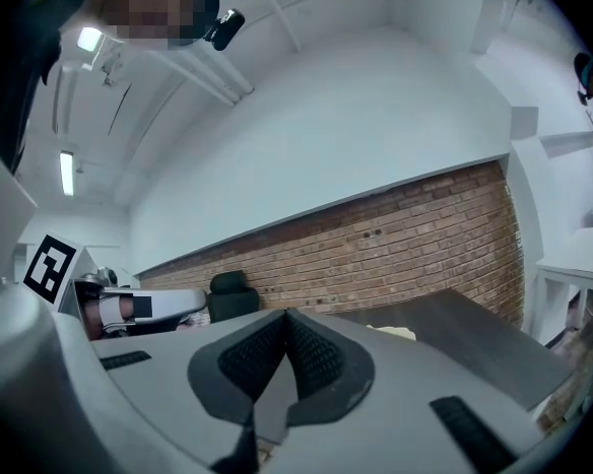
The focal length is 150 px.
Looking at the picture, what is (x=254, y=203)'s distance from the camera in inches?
39.22

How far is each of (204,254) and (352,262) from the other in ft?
4.42

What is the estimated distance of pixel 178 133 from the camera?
4.817ft

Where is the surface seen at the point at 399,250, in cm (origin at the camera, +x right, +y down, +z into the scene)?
(58.4, 7.6, 78.7)

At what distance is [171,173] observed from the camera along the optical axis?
4.931 ft

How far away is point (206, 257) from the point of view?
4.504ft

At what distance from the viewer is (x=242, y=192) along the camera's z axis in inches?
40.98

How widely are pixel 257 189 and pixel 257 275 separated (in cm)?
63.9

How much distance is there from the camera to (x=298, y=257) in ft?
3.33

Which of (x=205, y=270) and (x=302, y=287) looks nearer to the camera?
(x=302, y=287)

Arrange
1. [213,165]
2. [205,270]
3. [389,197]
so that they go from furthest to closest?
[205,270] > [213,165] > [389,197]

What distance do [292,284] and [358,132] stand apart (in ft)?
3.41

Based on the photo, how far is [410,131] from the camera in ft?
2.11

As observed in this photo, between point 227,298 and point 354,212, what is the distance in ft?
3.61

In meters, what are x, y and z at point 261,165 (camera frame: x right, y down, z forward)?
(-0.239, -0.493, 0.987)

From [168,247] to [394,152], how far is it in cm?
224.8

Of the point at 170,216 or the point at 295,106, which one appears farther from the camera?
the point at 170,216

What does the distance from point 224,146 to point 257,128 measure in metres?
0.35

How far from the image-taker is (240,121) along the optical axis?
3.553 ft

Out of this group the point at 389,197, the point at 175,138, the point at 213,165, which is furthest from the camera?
the point at 175,138

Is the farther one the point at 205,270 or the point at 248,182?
the point at 205,270

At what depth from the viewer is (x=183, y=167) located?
1382 millimetres

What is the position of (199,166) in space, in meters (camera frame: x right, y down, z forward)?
(-0.940, -0.686, 1.257)
